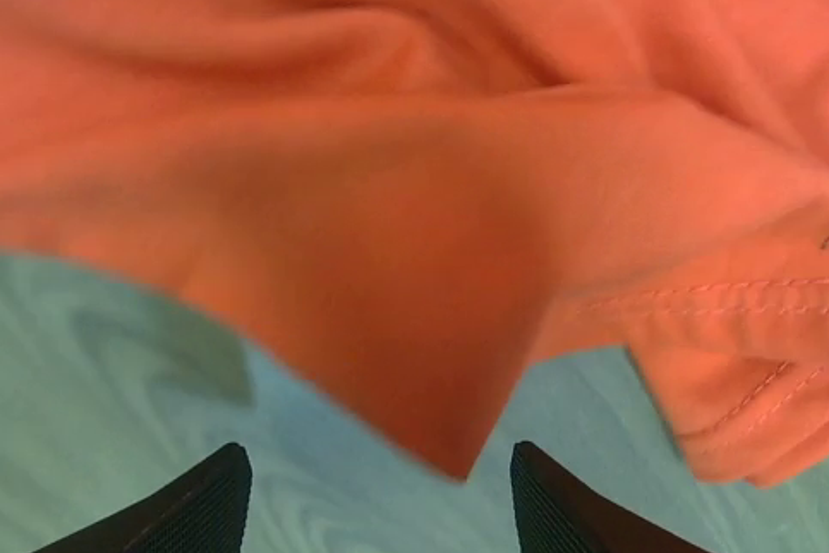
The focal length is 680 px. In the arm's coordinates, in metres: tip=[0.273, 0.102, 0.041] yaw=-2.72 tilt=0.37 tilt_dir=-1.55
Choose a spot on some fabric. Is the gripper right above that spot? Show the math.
Fabric: at (435, 172)
Going straight down, the gripper lands at: (367, 408)
Offset right in the picture ≈ 0.009 m
Offset up in the picture ≈ 0.066 m
Picture right, in the arm's axes = (cos(yaw), sin(yaw)) = (cos(-2.72), sin(-2.72)) = (-0.912, -0.409)
Picture up, in the arm's axes = (-sin(yaw), cos(yaw)) = (0.409, -0.912)
Move = offset right × picture right + offset up × picture up = 0.009 × (-0.912, -0.409) + 0.066 × (0.409, -0.912) = (0.019, -0.064) m
Goal = tip + move = (0.273, 0.102) + (0.019, -0.064) = (0.292, 0.038) m
Length of the move = √(0.019² + (-0.064)²) = 0.067 m
Lined up (within 0.02 m)? 0.067 ≥ 0.02, so no
